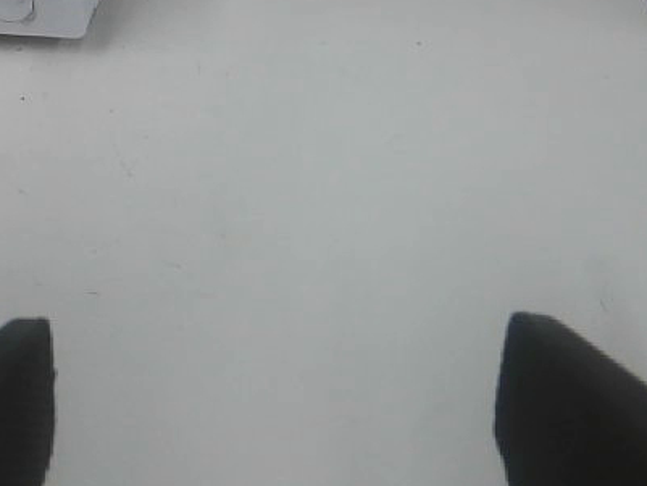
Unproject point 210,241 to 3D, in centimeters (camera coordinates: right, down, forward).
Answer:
(-6.1, -0.1, 43.2)

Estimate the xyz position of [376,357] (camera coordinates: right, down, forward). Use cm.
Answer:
(2.5, 5.5, 39.8)

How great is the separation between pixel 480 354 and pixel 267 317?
105mm

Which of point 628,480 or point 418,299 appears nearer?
point 628,480

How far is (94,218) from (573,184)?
0.906ft

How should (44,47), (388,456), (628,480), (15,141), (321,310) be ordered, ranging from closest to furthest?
(628,480)
(388,456)
(321,310)
(15,141)
(44,47)

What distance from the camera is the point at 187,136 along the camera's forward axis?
479mm

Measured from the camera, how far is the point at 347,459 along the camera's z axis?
1.203ft

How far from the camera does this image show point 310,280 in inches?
16.64

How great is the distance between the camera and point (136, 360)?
38.6 centimetres

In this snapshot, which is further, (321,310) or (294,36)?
(294,36)

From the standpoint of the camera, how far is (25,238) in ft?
1.389

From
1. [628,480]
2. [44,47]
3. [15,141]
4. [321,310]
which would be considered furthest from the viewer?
[44,47]

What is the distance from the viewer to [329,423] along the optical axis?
37.6cm

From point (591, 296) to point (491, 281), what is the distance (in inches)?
2.02

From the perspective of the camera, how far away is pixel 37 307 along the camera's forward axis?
39.9 cm

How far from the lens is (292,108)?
50.1 centimetres

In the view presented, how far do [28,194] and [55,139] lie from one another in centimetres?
4.4

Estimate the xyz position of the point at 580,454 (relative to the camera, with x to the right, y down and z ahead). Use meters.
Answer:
(0.030, 0.024, 0.100)

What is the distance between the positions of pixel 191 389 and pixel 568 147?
0.275m

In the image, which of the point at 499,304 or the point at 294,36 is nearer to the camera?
the point at 499,304

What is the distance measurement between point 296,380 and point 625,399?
0.299 meters

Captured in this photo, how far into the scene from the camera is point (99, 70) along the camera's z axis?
0.508m
